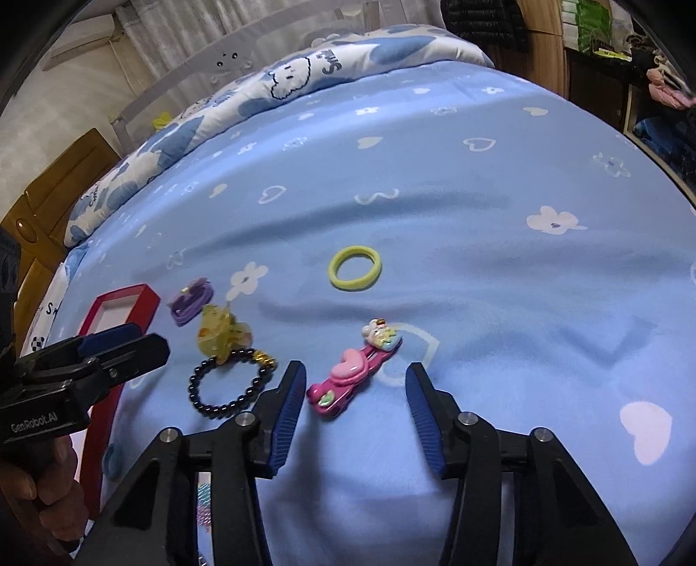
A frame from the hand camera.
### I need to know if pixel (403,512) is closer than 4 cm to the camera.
no

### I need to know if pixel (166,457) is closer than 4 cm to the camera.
no

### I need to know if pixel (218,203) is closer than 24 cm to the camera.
no

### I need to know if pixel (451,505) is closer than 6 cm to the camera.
no

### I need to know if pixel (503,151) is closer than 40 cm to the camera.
yes

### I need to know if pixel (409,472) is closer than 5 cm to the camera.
no

